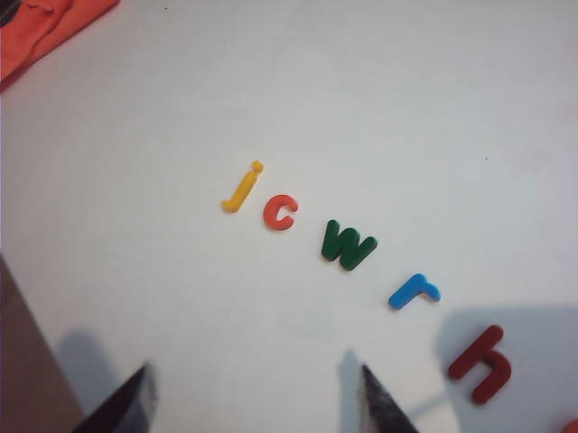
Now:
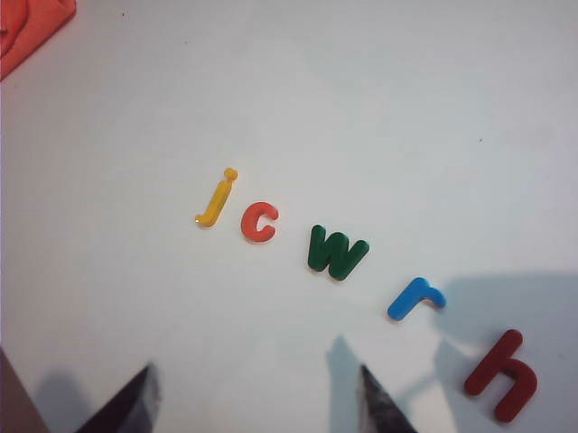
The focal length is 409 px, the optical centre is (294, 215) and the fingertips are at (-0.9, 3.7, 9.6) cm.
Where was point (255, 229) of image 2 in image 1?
[276, 219]
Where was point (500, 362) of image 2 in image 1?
[481, 352]
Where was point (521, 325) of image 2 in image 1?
[503, 322]
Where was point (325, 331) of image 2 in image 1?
[331, 315]
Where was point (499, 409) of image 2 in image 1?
[476, 393]
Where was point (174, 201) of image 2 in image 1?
[203, 187]
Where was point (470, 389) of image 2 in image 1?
[453, 374]
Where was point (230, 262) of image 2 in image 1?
[251, 247]
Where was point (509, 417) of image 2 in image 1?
[484, 400]
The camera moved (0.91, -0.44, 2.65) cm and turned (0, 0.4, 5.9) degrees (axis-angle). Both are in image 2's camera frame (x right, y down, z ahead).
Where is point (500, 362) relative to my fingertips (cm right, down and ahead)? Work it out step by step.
Same point in image 1: (481, 352)
Lens distortion: small
With the camera's turn undone = (481, 352) rotated by (0, -0.4, -5.9) degrees = (491, 332)
Parallax in y = 332 - 362 = -30 px
Pixels from centre = 332 - 215 = 117 px
Depth = (focal length * move down - pixels from centre * move ahead) / parallax = (409 * (-0.44) - 117 * 2.65) / (-30) = (-179.96 - 310.05) / (-30) = -490.01 / (-30) = 16.3 cm
Right of the camera = (x - centre x) * depth / focal length = (500 - 294) * 16.3 / 409 = 8.2 cm
Down from the camera = (y - centre y) * depth / focal length = (362 - 215) * 16.3 / 409 = 5.9 cm
From the fingertips = (right, down, depth) - fingertips = (8.2, 5.9, 16.3) - (-0.9, 3.7, 9.6) = (9.1, 2.2, 6.7) cm
Would the fingertips close on that exact spot? no
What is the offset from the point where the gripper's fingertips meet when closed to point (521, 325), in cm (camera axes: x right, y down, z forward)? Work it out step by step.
Same point in image 1: (503, 322)
Lens distortion: small
With the camera's turn undone = (503, 322) rotated by (0, -0.4, -5.9) degrees = (509, 300)
Parallax in y = 300 - 325 = -25 px
Pixels from centre = 300 - 215 = 85 px
Depth = (focal length * move down - pixels from centre * move ahead) / parallax = (409 * (-0.44) - 85 * 2.65) / (-25) = (-179.96 - 225.25) / (-25) = -405.21 / (-25) = 16.2 cm
Right of the camera = (x - centre x) * depth / focal length = (521 - 294) * 16.2 / 409 = 9.0 cm
Down from the camera = (y - centre y) * depth / focal length = (325 - 215) * 16.2 / 409 = 4.4 cm
From the fingertips = (right, down, depth) - fingertips = (9.0, 4.4, 16.2) - (-0.9, 3.7, 9.6) = (9.9, 0.7, 6.6) cm
Would the fingertips close on that exact spot? no
